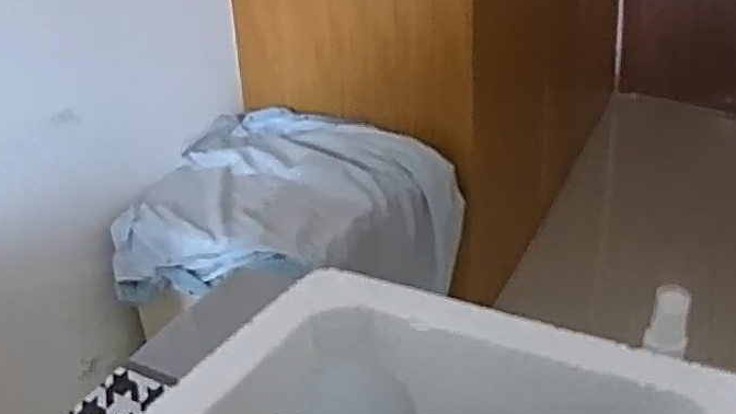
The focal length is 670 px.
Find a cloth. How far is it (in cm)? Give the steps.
Position in the image: (280, 190)
Endpoints: (127, 208), (461, 196)
Span in the image = √((461 - 127)² + (208 - 196)²) = 334 px
Real span ≈ 68.3 cm
Distance = focal length · real span / span in the image = 670 · 68.3 / 334 = 137.0 cm
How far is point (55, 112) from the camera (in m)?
1.121
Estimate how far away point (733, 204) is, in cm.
228.7
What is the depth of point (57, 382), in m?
1.249
